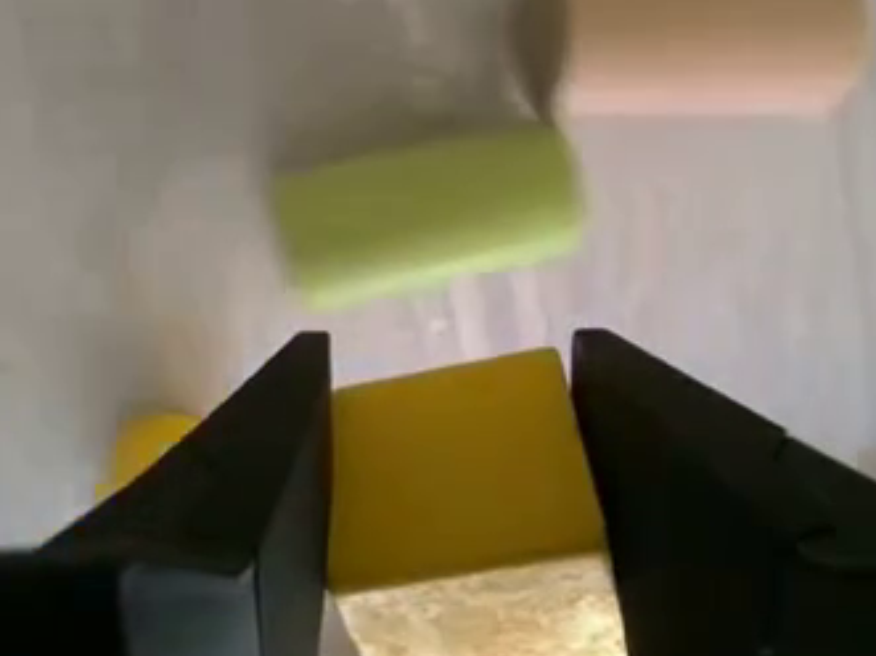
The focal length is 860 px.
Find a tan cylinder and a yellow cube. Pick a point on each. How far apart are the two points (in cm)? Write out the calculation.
Tan cylinder: at (655, 38), depth ≈ 16.6 cm
Yellow cube: at (472, 588), depth ≈ 8.4 cm
Offset in the image plane ≈ 8.6 cm
Depth offset = 16.6 − 8.4 = 8.2 cm
Distance = √(offset in the image plane² + depth offset²) = √(8.6² + 8.2²) = 11.9 cm
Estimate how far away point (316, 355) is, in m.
0.10
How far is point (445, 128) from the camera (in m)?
0.19
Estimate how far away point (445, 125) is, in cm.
19.4
